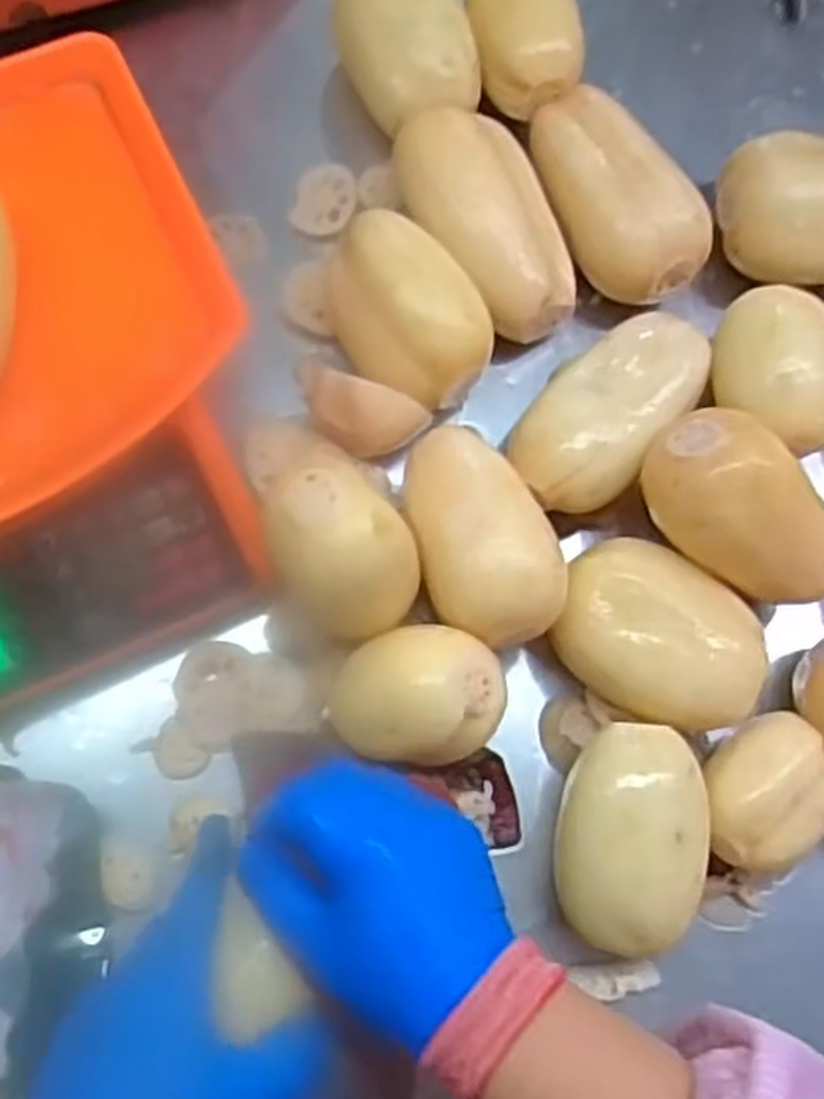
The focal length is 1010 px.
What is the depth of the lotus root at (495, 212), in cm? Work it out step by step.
Opposite edges: (412, 115), (566, 320)
Physical span ≈ 14.7 cm
Span in pixels = √((566 - 412)² + (320 - 115)²) = 256 px
Depth = focal length · physical span / span in pixels = 1010 · 14.7 / 256 = 58.0 cm
